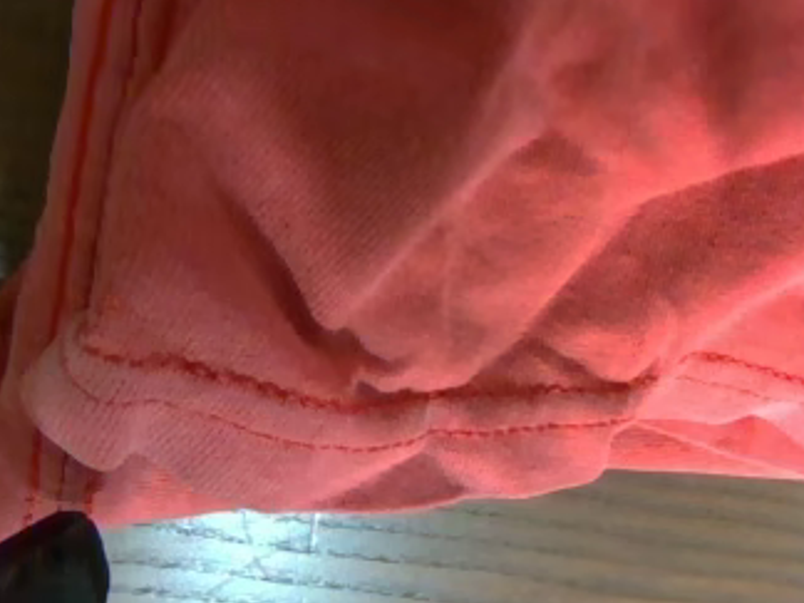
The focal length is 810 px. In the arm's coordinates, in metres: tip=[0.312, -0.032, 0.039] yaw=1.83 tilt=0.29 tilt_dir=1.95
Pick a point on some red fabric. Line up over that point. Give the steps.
Red fabric: pixel (648, 145)
Spot straight below the gripper: (419, 431)
Gap right in the image ≈ 0.038 m
Gap up in the image ≈ 0.038 m
Image right, in the arm's axes = (cos(yaw), sin(yaw)) = (cos(1.83), sin(1.83)) = (-0.256, 0.967)
Image up, in the arm's axes = (-sin(yaw), cos(yaw)) = (-0.967, -0.256)
Move = gap right × image right + gap up × image up = 0.038 × (-0.256, 0.967) + 0.038 × (-0.967, -0.256) = (-0.046, 0.027) m
New position = tip + move = (0.312, -0.032) + (-0.046, 0.027) = (0.266, -0.005) m
Distance to move = √((-0.046)² + 0.027²) = 0.053 m
Lined up to begin with (within 0.02 m)? 0.053 ≥ 0.02, so no
